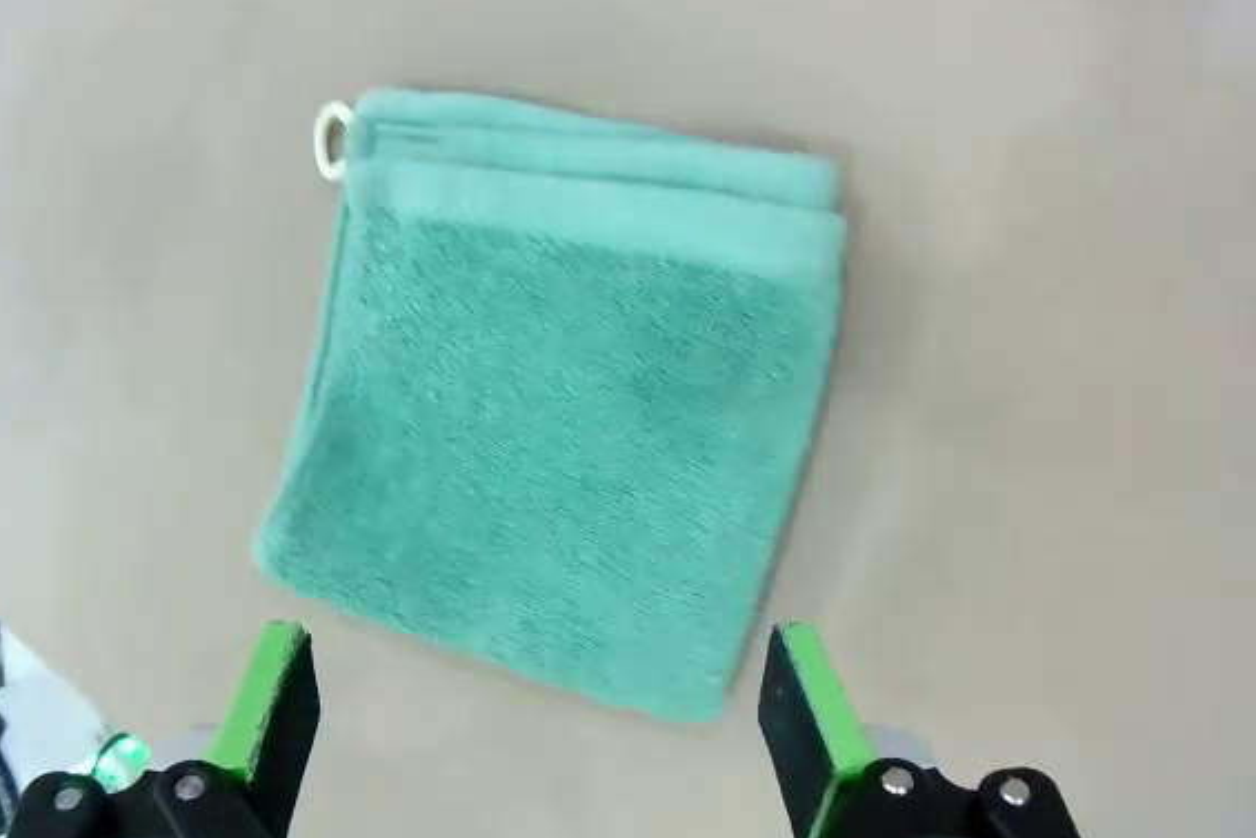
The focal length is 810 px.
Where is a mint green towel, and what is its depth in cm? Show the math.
Position in the image: (567, 383)
Endpoints: (496, 660), (616, 124)
Span in pixels = sqrt((616 - 496)^2 + (660 - 124)^2) = 549 px
Real span: about 18.7 cm
Depth = focal length * real span / span in pixels = 810 * 18.7 / 549 = 27.6 cm
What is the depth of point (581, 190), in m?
0.252
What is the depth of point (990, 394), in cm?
21.3
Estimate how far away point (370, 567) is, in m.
0.285
